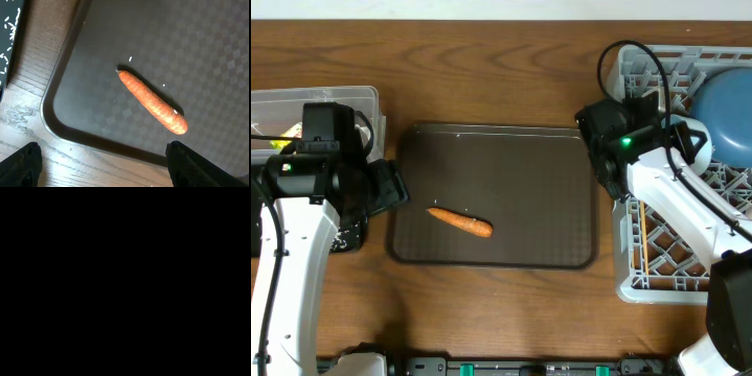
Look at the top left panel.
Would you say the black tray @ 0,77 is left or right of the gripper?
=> I'm going with left.
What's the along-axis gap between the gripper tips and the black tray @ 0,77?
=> The black tray @ 0,77 is 14.3 cm ahead.
